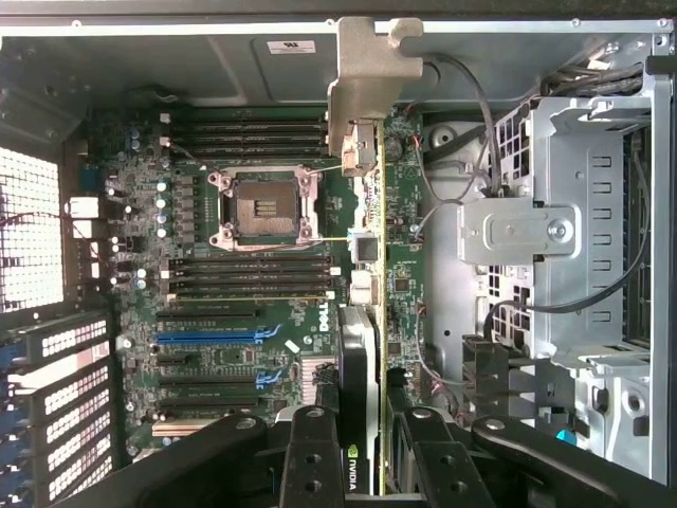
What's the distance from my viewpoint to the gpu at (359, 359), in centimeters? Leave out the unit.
13.3

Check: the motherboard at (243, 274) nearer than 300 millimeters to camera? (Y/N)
N

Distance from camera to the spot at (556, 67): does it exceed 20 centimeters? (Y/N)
Y

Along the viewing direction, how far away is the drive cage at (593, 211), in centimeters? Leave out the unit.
30.6

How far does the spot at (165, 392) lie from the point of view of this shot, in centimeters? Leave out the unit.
38.3

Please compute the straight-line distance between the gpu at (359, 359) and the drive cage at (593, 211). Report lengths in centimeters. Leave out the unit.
26.1

